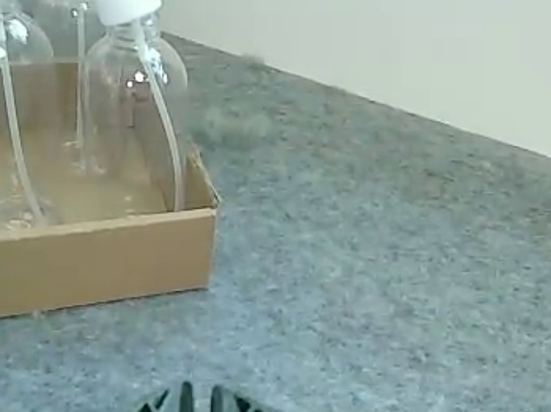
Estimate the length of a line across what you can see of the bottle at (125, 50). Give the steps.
True size ≈ 3.2 cm
Opposite edges: (88, 53), (171, 47)
Apparent size = √((171 − 88)² + (53 − 47)²) = 83 px
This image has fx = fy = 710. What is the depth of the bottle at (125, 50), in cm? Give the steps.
Depth = focal length × true size ÷ apparent size = 710 × 3.2 ÷ 83 = 27.4 cm
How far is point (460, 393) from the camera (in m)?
0.28
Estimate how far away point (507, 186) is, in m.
0.41
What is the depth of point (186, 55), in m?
0.50
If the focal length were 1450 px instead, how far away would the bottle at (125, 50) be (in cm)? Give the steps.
Depth = focal length × true size ÷ apparent size = 1450 × 3.2 ÷ 83 = 55.9 cm
